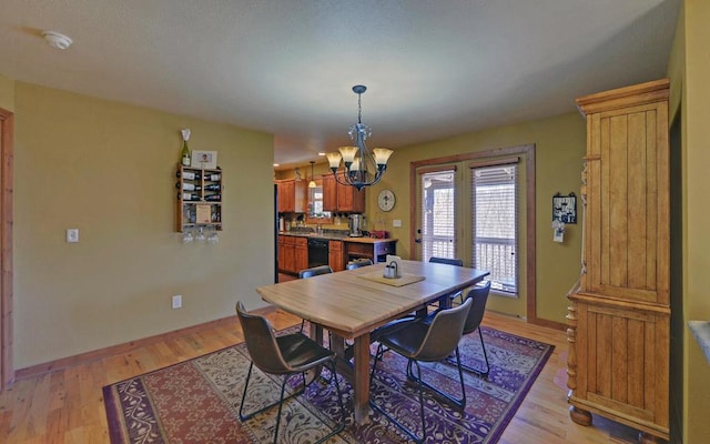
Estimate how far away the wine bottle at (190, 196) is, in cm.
336.9
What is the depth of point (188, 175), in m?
3.374
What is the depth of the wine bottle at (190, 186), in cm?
337.1
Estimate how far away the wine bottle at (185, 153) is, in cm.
337.1
